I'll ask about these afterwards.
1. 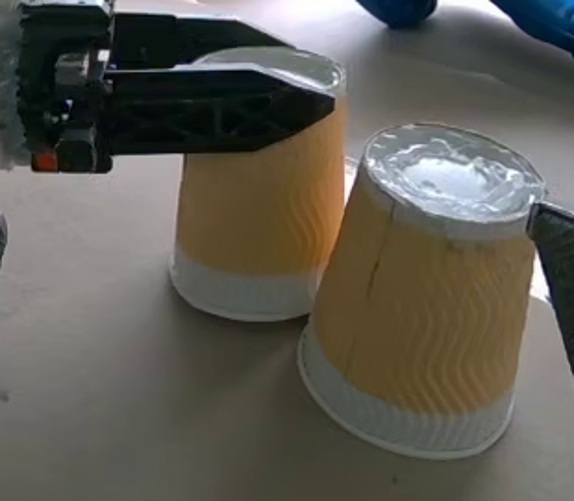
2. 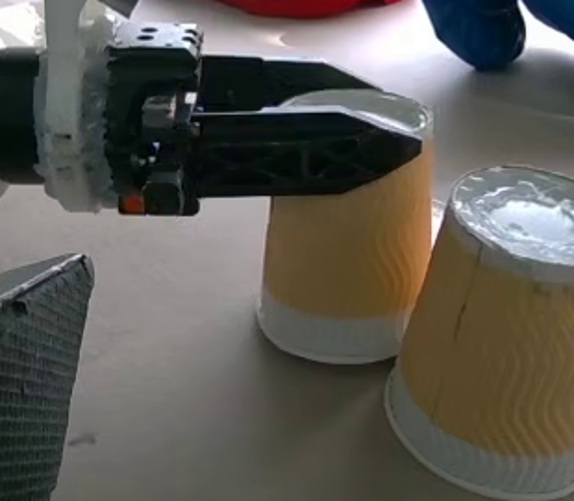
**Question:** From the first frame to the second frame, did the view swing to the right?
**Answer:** No.

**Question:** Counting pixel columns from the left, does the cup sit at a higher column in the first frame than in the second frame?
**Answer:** No.

